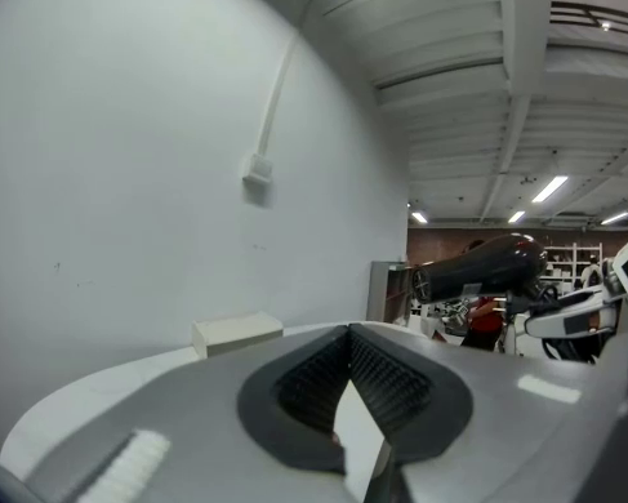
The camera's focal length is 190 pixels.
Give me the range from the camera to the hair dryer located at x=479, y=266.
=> about 18.2 cm
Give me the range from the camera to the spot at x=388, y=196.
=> about 159.2 cm
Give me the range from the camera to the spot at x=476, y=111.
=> about 123.0 cm
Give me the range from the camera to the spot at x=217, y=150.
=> about 53.4 cm
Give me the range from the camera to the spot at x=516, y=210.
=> about 307.1 cm
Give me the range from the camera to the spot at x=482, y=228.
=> about 360.7 cm
